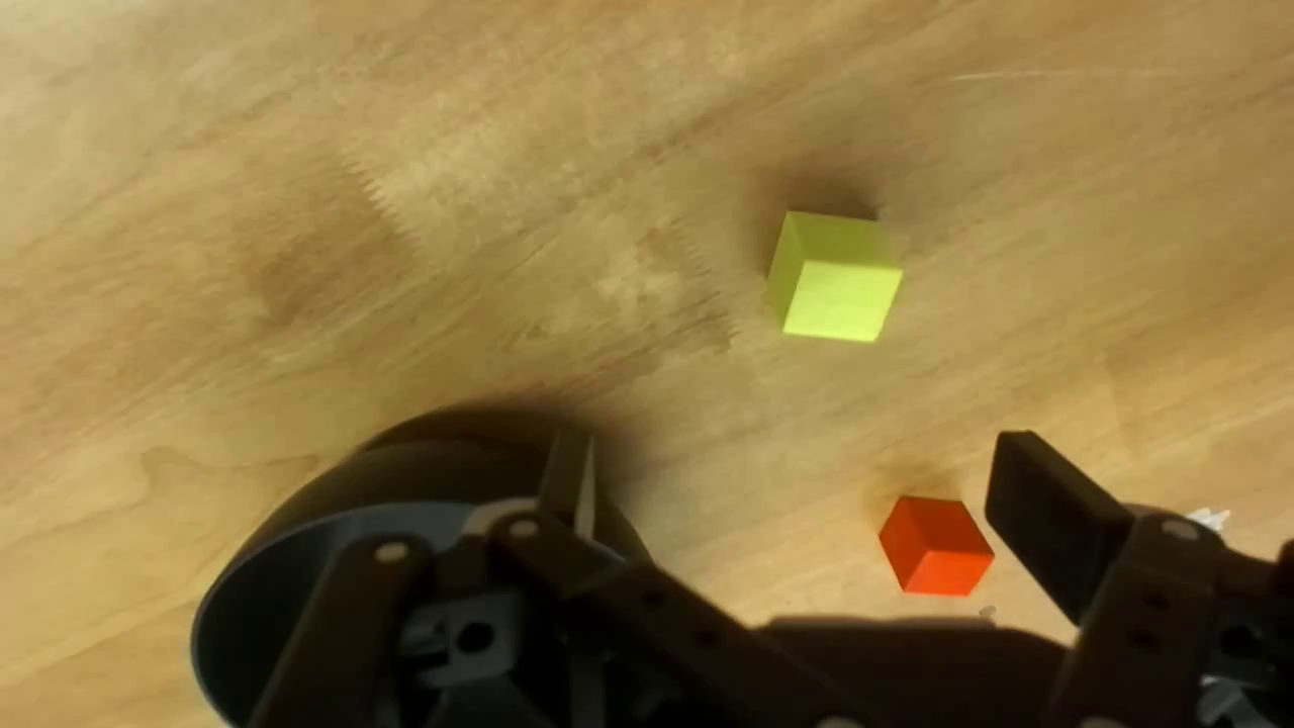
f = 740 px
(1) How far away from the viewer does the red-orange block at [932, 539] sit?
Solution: Approximately 32.0 cm
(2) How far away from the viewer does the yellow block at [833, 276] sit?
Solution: Approximately 24.0 cm
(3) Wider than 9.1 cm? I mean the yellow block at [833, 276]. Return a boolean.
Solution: False
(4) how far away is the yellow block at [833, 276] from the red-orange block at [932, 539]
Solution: Approximately 14.5 cm
